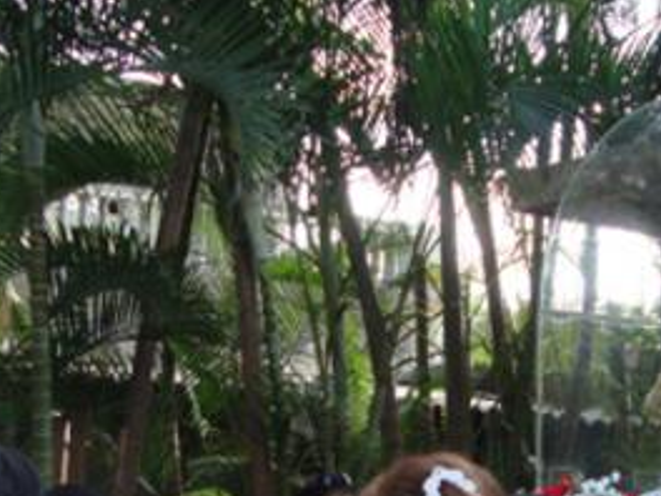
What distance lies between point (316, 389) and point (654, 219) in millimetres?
5207

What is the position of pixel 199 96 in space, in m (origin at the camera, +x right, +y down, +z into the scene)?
(-0.64, -0.74, 11.37)

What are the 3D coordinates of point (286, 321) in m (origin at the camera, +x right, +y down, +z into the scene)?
(-0.28, 0.48, 15.13)

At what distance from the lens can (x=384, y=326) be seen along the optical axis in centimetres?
1292

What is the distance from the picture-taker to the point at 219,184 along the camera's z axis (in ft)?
41.1

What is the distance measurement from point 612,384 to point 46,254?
10.6ft

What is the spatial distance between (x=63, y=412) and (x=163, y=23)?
2.31 m

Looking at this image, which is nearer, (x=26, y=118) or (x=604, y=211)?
(x=604, y=211)

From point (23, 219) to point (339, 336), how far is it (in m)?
3.22

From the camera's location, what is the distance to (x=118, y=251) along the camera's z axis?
447 inches

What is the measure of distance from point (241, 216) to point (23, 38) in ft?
8.19

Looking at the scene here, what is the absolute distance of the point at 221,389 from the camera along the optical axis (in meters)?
13.1

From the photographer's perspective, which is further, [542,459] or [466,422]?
[466,422]

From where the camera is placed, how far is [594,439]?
8.71 meters

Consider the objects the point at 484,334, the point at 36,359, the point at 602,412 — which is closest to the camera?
the point at 602,412

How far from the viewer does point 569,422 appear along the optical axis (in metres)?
8.77

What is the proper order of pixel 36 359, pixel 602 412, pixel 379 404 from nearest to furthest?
1. pixel 602 412
2. pixel 36 359
3. pixel 379 404

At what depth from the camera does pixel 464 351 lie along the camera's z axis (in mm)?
12536

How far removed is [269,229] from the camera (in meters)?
13.7

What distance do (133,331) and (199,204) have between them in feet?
7.89

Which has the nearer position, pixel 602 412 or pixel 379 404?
pixel 602 412

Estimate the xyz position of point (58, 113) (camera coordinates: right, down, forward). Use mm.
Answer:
(-1354, -668, 11644)

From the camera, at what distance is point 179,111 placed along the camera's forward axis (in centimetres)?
1226
